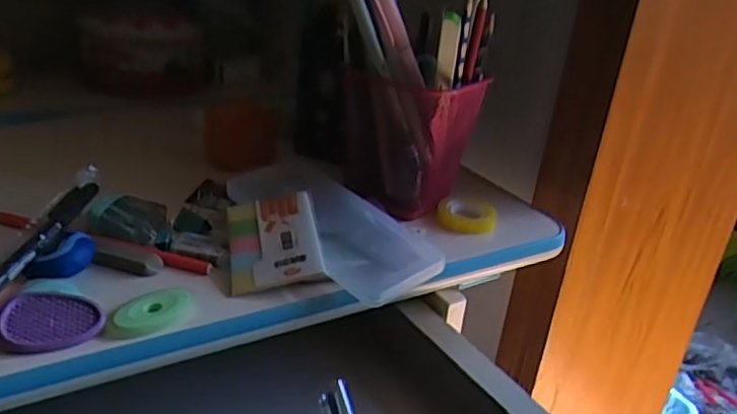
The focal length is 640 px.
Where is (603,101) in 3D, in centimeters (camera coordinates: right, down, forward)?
(19.4, -8.7, 53.1)

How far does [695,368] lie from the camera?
1.289 metres

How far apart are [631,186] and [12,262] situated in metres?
0.500

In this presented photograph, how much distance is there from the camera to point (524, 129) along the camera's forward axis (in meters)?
0.599

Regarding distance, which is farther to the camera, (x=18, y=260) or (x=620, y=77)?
(x=620, y=77)

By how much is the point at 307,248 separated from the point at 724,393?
1092 mm

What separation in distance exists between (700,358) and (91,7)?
1263 mm

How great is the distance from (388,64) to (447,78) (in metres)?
0.044

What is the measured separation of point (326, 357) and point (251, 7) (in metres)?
0.507

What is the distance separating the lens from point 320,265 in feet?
1.301

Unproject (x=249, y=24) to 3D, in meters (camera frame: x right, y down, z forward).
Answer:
(-0.158, -0.241, 0.852)

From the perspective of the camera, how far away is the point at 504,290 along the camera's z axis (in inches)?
26.39

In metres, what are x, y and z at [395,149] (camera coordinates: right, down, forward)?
(0.020, -0.043, 0.482)

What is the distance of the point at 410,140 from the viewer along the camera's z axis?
1.556 ft

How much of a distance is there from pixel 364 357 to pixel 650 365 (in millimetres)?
429

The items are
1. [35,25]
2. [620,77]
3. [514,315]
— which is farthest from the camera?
[35,25]

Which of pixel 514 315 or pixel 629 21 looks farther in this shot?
pixel 514 315

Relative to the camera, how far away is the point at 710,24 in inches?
21.68

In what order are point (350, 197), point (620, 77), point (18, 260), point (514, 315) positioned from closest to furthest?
point (18, 260), point (350, 197), point (620, 77), point (514, 315)

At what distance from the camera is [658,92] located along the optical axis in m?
0.552

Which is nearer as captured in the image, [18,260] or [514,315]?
[18,260]

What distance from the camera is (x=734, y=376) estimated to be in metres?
1.286

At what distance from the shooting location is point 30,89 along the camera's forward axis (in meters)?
0.693
